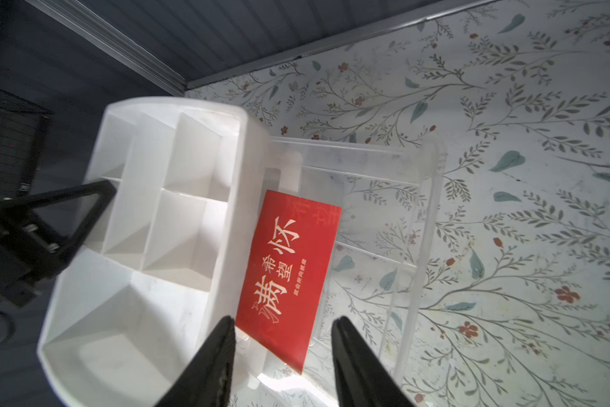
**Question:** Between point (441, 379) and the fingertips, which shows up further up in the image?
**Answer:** the fingertips

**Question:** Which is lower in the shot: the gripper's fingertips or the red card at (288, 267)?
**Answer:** the gripper's fingertips

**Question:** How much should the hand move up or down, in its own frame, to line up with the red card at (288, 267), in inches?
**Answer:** down: 2.5 inches

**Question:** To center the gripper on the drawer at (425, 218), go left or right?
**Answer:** right

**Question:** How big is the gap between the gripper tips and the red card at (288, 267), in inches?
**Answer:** 4.8 inches

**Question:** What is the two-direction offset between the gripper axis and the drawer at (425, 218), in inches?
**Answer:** right: 7.0 inches and down: 2.5 inches

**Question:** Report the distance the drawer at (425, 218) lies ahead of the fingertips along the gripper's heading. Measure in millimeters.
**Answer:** 192 millimeters

